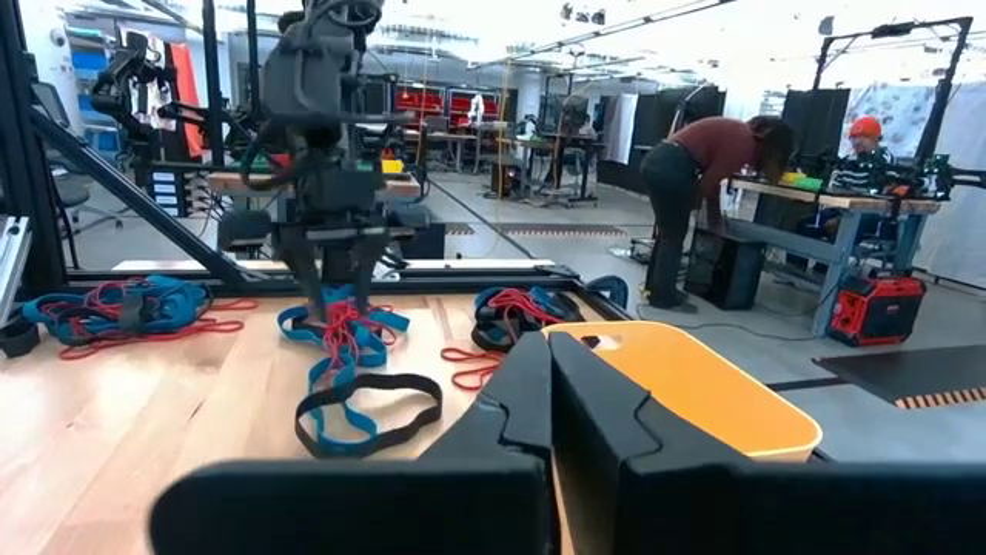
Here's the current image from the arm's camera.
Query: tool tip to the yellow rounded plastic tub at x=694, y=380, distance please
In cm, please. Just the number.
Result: 38.6
